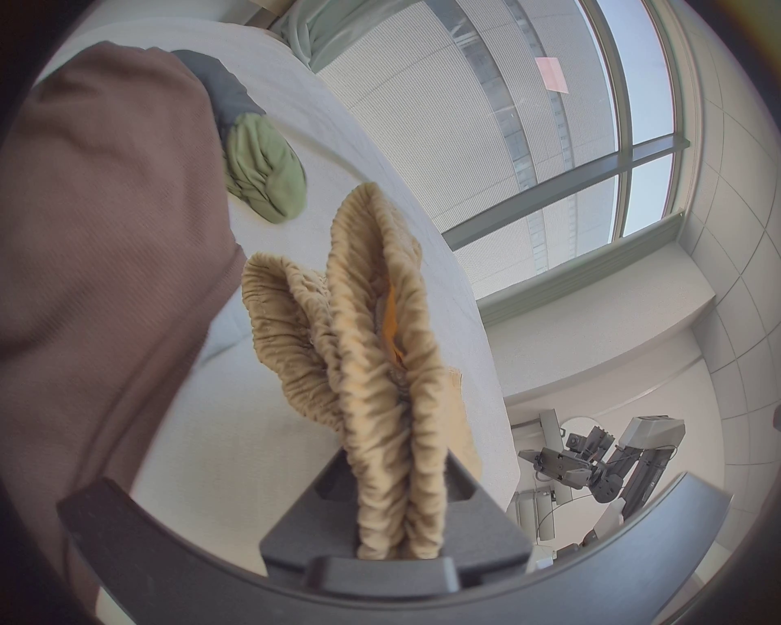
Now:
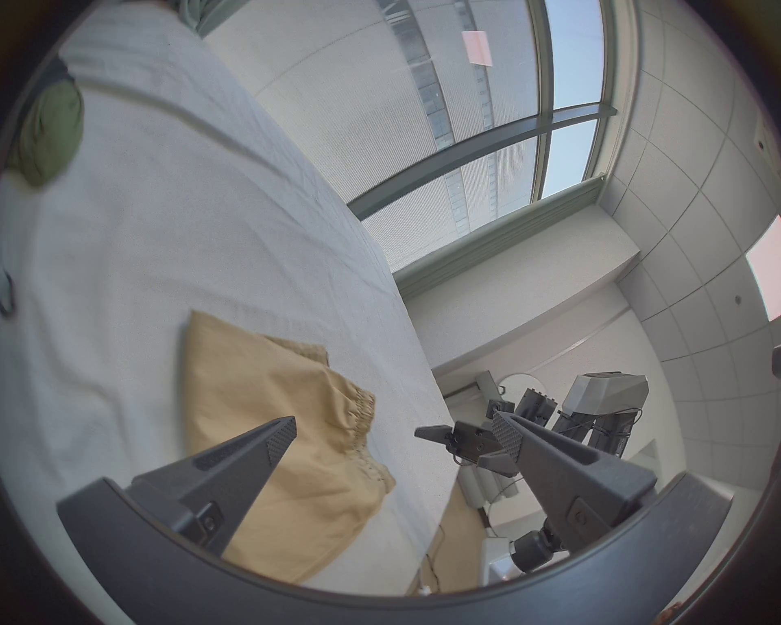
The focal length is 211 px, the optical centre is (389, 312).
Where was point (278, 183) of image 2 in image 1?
[409, 229]
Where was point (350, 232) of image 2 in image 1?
[450, 267]
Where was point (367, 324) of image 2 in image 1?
[469, 352]
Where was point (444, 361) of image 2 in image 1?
[513, 392]
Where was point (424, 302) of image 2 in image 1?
[497, 334]
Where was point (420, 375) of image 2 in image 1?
[498, 402]
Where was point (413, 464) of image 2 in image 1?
[494, 473]
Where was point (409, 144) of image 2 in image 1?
[498, 184]
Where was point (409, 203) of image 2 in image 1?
[495, 239]
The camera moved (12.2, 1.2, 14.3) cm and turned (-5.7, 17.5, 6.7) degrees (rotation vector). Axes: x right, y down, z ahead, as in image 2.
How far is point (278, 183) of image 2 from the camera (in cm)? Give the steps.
In image 1: (409, 229)
Lens distortion: too large to triangulate
Estimated depth ≈ 44.0 cm
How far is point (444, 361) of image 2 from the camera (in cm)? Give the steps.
In image 1: (513, 392)
Lens distortion: too large to triangulate
Estimated depth ≈ 195.6 cm
